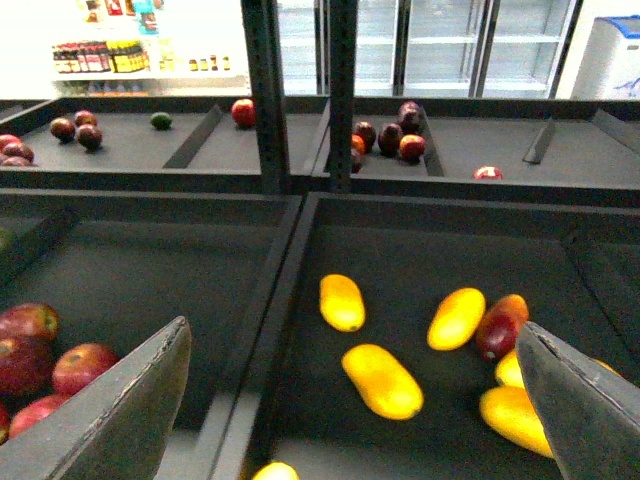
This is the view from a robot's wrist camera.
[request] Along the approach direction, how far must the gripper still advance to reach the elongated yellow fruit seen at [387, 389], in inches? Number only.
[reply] 10.0
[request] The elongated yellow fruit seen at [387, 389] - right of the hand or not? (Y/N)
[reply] Y.
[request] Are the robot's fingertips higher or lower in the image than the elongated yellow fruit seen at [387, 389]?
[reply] Higher.
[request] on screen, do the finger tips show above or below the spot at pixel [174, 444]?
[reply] Above.
